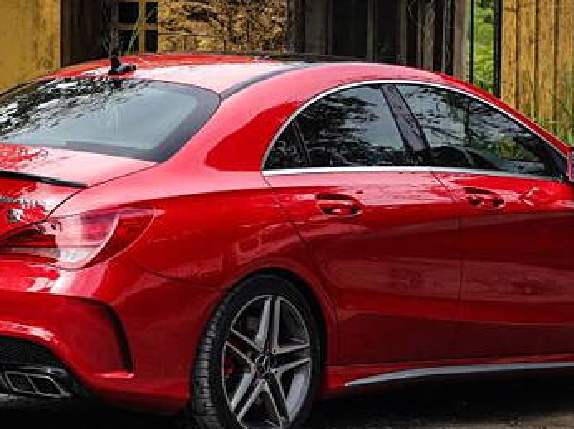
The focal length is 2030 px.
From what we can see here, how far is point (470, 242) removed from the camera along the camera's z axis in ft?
27.8

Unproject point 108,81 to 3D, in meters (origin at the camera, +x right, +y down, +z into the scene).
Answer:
(-0.72, -0.53, 8.15)

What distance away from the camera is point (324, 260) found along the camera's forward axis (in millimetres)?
7810

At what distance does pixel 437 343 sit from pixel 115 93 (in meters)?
1.69

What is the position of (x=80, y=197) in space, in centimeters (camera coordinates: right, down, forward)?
(-72, -6, 711)

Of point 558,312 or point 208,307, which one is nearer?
point 208,307

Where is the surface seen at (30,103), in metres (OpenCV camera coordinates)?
(-1.03, -0.45, 8.15)

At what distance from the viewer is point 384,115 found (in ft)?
27.7

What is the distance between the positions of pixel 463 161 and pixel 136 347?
2.11m

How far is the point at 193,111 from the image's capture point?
7.77 metres

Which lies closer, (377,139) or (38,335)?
(38,335)

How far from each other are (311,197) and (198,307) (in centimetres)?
78

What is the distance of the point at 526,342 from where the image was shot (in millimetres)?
8821

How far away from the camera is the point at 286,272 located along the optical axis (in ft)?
25.2

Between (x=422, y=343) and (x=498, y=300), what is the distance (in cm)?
49

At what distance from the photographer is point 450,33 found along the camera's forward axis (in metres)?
18.9

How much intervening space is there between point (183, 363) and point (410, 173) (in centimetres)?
155

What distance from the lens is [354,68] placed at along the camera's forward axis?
28.0 feet

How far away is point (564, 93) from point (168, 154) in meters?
7.29

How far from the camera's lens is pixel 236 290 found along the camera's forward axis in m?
7.48

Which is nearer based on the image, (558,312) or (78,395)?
(78,395)
